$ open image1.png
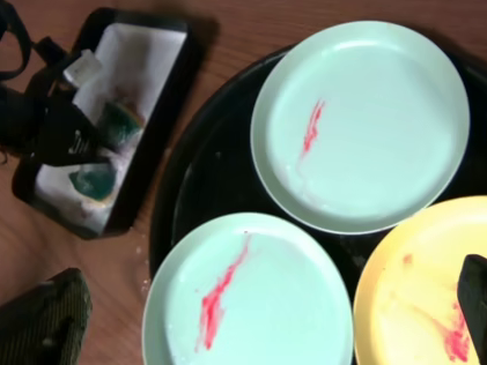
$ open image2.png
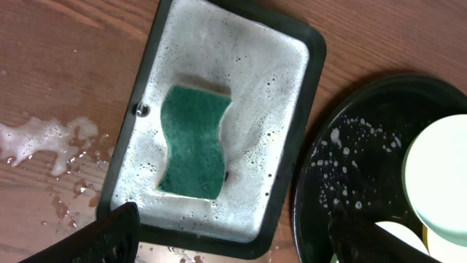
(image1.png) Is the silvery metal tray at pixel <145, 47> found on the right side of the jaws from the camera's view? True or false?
False

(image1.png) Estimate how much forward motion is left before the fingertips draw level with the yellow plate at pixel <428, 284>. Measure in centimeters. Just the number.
14.2

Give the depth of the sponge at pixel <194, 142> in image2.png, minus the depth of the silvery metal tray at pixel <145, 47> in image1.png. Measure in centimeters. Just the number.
-22.9

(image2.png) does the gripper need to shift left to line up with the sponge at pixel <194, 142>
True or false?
True

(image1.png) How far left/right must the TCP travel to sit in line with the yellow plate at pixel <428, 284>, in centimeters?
12.3 to the right

